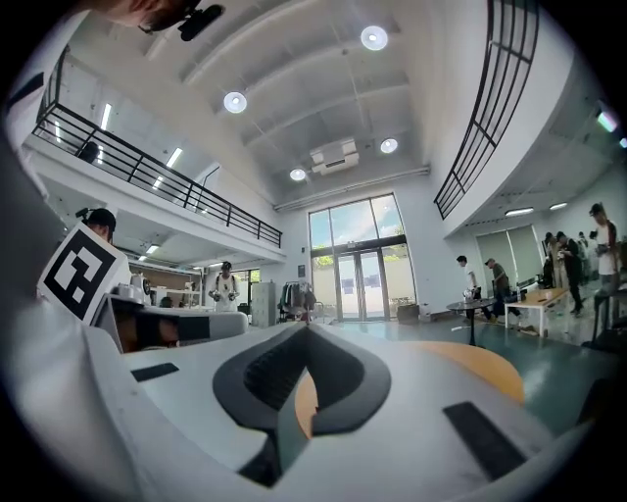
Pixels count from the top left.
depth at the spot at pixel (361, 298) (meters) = 4.17
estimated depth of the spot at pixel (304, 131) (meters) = 3.54
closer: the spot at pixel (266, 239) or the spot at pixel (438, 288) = spot at pixel (438, 288)
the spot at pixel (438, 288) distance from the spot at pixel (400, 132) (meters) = 4.56
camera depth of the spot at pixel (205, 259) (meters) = 4.62
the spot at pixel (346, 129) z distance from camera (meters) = 3.46
